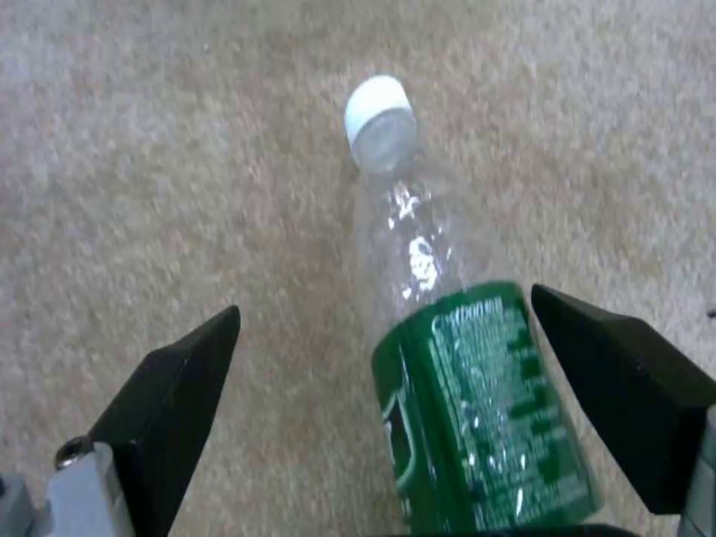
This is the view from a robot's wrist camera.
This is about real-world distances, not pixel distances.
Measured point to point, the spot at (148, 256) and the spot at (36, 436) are 0.07 m apart.
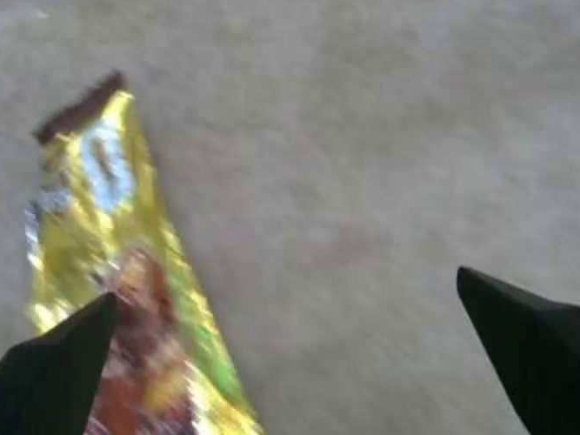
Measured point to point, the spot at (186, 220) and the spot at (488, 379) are 0.15 m apart.
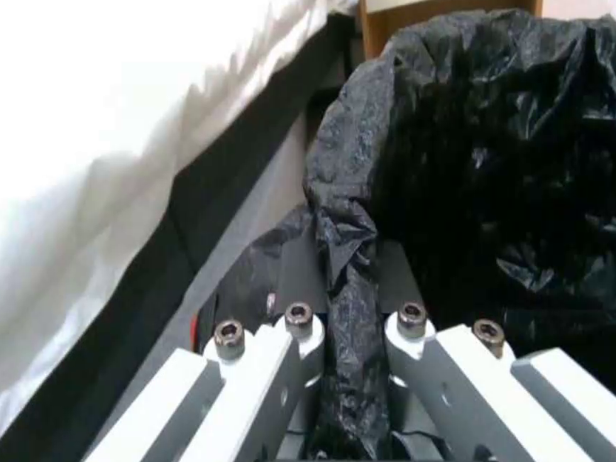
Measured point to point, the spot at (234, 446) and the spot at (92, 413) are 0.30 m apart.
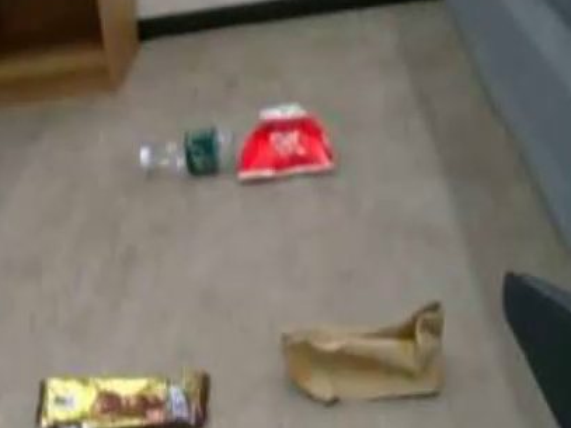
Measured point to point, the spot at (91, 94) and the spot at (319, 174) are 0.69 m apart.
